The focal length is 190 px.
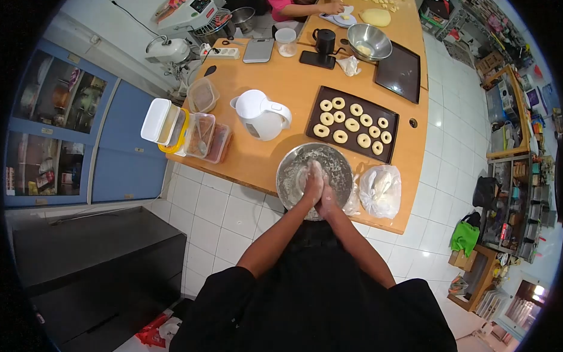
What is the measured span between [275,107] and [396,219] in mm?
653

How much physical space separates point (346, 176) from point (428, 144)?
4.402 ft

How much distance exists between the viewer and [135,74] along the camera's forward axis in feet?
3.05

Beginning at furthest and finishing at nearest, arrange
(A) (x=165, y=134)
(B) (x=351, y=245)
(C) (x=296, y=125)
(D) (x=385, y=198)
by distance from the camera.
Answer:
(C) (x=296, y=125)
(D) (x=385, y=198)
(A) (x=165, y=134)
(B) (x=351, y=245)

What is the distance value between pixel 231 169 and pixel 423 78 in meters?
1.07

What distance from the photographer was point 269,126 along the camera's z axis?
69.7 centimetres

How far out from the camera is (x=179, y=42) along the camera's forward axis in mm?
870

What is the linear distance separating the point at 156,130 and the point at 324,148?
23.38 inches

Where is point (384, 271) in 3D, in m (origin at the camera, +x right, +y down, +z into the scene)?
(0.248, 0.229, 0.352)

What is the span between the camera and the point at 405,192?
65.8 cm

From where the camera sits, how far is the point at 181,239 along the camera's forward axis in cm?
150.2

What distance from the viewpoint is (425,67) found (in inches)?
25.38

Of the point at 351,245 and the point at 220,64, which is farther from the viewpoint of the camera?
the point at 220,64

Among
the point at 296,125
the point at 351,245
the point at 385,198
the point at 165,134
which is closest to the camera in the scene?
the point at 351,245

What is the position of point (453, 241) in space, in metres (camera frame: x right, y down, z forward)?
(1.704, 0.641, 1.148)

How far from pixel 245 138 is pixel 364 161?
0.50 metres

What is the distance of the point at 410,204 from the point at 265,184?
0.64 metres

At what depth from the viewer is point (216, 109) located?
79.0cm

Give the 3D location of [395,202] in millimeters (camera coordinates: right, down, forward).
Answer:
(443, 102, 619)

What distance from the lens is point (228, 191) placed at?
4.925 ft

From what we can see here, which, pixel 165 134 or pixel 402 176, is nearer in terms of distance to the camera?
pixel 165 134

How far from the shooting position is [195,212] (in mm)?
1557

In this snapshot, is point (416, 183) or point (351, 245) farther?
point (416, 183)
